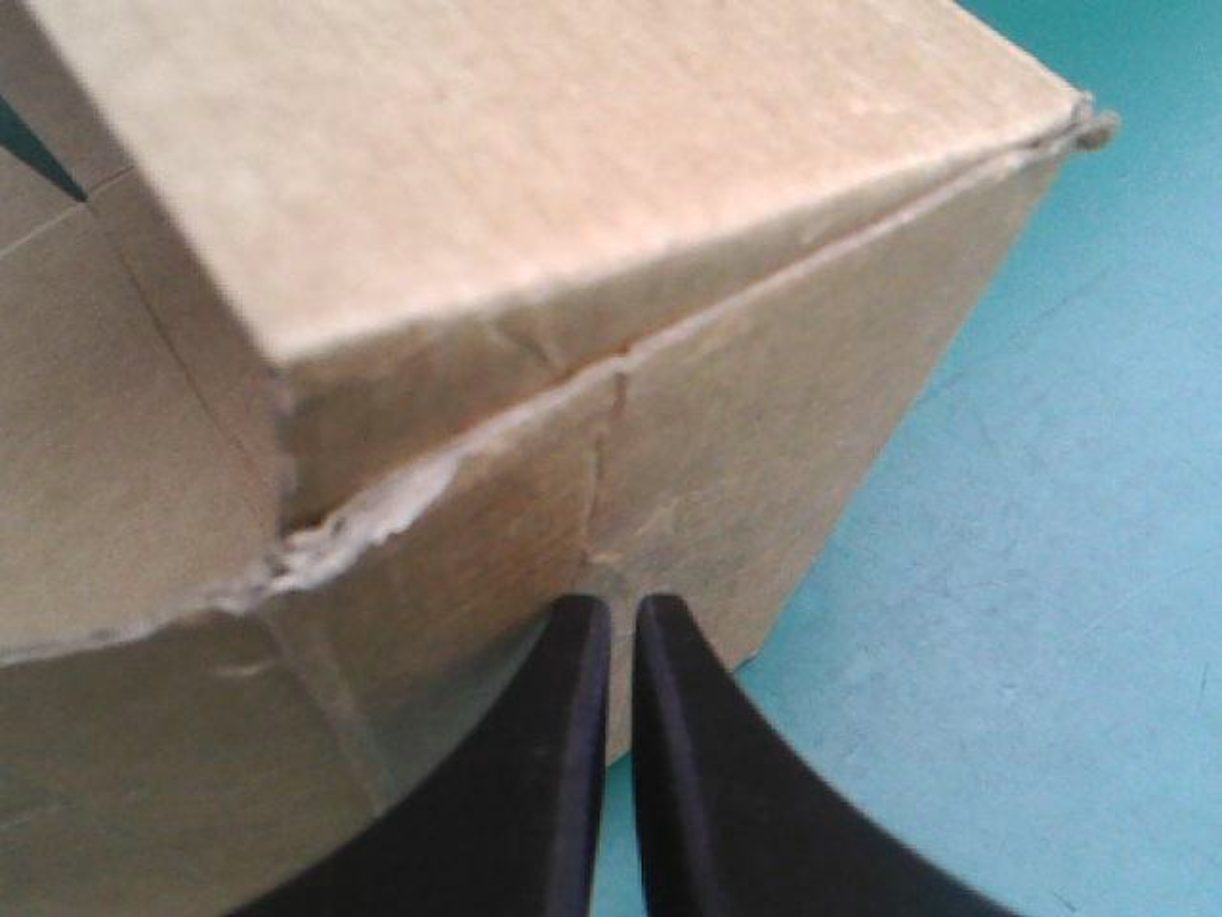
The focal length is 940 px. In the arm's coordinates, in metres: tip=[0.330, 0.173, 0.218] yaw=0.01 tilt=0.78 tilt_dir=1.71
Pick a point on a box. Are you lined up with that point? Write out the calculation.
Box: at (461, 314)
Going straight down, the gripper lands at: (674, 744)
Error right in the image: about -0.007 m
Error up in the image: about 0.019 m
Image right, in the arm's axes = (cos(yaw), sin(yaw)) = (cos(0.01), sin(0.01)) = (1.000, 0.010)
Image up, in the arm's axes = (-sin(yaw), cos(yaw)) = (-0.010, 1.000)
Move = error right * image right + error up * image up = -0.007 * (1.000, 0.010) + 0.019 * (-0.010, 1.000) = (-0.007, 0.019) m
Target = tip + move = (0.330, 0.173) + (-0.007, 0.019) = (0.323, 0.192) m
Distance to move = sqrt((-0.007)^2 + 0.019^2) = 0.02025 m
Lined up (within 0.02 m)? 0.02025 >= 0.02, so no
